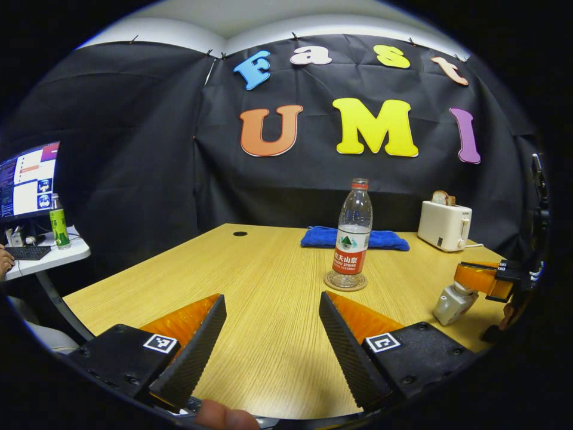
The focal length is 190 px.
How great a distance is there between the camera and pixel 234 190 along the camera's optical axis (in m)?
0.808

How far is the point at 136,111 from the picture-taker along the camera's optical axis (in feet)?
1.681

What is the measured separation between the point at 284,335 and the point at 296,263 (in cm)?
23.8

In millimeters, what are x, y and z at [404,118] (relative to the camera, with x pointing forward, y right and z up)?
(581, 495, 453)

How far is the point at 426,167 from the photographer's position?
1.927ft

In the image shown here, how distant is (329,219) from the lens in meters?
0.726

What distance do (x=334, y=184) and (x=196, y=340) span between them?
0.692 metres

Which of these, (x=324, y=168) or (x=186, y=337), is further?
(x=324, y=168)

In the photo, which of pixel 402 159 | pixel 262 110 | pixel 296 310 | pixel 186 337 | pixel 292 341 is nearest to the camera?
pixel 186 337

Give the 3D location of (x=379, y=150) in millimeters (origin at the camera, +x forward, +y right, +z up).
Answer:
(635, 359, 283)

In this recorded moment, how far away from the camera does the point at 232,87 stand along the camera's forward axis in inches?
30.62

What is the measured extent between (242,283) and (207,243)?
0.867ft

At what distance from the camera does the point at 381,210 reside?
0.661 m

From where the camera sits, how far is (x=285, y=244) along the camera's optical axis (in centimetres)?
55.6

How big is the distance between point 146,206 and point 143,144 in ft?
0.996

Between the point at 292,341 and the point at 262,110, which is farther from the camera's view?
the point at 262,110

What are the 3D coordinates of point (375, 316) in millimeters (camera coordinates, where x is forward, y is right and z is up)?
(99, 59, -74)

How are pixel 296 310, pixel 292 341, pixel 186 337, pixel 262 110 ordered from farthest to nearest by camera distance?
pixel 262 110 → pixel 296 310 → pixel 292 341 → pixel 186 337

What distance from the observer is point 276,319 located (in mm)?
232

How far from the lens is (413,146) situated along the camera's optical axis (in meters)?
0.590

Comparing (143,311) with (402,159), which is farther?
(402,159)

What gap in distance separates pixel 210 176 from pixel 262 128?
350mm

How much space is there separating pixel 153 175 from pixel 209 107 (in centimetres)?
50.5
